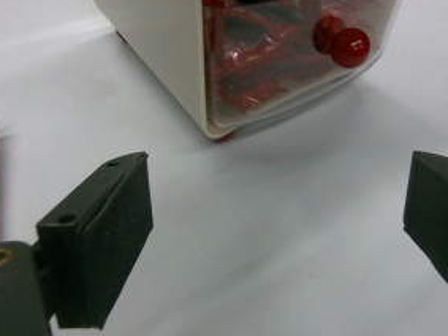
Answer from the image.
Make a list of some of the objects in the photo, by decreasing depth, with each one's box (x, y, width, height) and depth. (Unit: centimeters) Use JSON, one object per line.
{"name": "red snack packet", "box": [275, 43, 62, 46], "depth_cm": 16.8}
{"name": "red snack packet", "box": [217, 70, 70, 41], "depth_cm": 15.8}
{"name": "red snack packet", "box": [204, 6, 95, 73], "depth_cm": 13.7}

